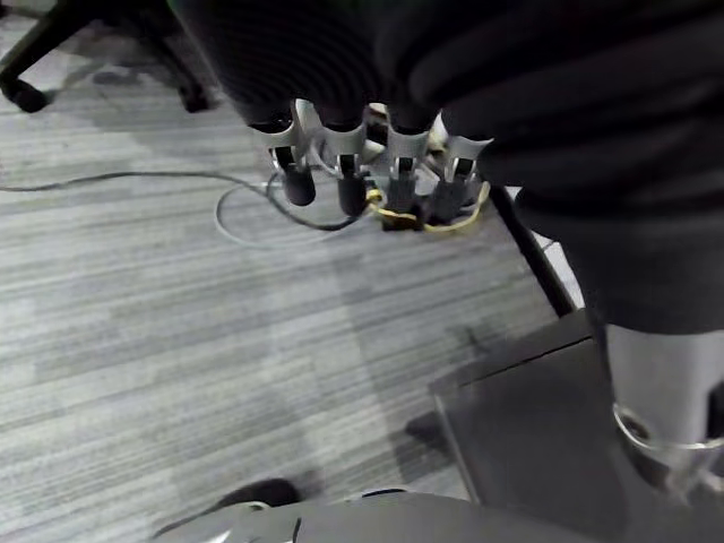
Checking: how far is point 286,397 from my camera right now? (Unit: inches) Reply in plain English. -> The image puts point 286,397 at a depth of 23.4 inches.
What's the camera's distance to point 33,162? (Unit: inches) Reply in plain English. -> The estimated depth of point 33,162 from the camera is 25.5 inches.
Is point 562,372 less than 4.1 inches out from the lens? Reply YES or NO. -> NO
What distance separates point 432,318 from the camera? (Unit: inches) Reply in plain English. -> Relative to the camera, point 432,318 sits at a depth of 28.7 inches.
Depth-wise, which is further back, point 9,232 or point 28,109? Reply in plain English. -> Of the two, point 9,232 and point 28,109, the farther is point 28,109.
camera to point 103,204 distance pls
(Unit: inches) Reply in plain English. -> The camera is separated from point 103,204 by 25.7 inches.
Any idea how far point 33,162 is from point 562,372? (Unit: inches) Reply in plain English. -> The actual distance between point 33,162 and point 562,372 is close to 37.0 inches.
